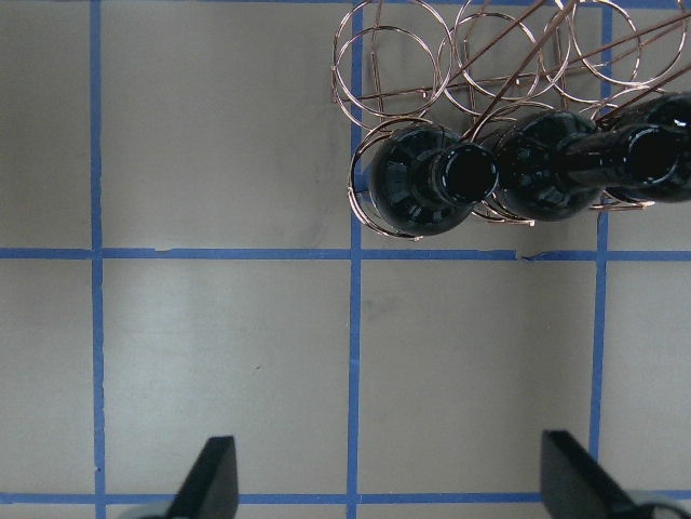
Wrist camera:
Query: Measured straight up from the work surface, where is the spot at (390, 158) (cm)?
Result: 16.4 centimeters
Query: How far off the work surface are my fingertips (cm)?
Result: 31.8 centimeters
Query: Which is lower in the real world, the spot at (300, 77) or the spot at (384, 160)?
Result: the spot at (300, 77)
